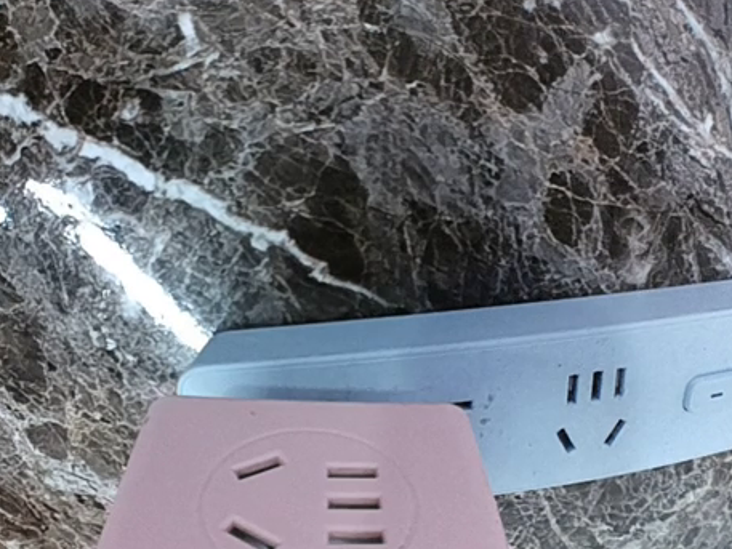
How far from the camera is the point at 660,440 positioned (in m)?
0.128

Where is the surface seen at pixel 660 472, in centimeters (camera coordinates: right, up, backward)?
(10.4, -6.7, -16.4)

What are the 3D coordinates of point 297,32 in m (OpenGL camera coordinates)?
(-0.016, 0.059, -0.125)

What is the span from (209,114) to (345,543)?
0.105 meters

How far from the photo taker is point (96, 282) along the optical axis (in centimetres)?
14.1

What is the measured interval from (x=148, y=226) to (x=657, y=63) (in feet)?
0.475

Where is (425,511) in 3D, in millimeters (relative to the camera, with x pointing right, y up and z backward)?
(9, -34, -75)

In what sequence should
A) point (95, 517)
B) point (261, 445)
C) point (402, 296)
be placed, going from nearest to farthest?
point (261, 445), point (402, 296), point (95, 517)

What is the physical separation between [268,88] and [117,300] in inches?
2.82

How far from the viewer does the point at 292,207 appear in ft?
0.450

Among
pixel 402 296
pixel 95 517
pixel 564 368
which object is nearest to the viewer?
pixel 564 368

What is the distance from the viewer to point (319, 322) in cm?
14.6

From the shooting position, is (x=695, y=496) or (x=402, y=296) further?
(x=695, y=496)

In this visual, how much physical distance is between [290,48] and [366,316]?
0.234 ft

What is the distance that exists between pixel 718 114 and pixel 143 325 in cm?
17.5

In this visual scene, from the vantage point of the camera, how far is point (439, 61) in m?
0.128

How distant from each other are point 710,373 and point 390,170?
0.099m

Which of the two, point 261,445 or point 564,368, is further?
point 564,368

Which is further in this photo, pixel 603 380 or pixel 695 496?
pixel 695 496

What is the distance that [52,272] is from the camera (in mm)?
140

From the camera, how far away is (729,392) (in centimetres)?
12.2

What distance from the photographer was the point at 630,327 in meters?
0.119

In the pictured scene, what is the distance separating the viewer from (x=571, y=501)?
0.165 meters
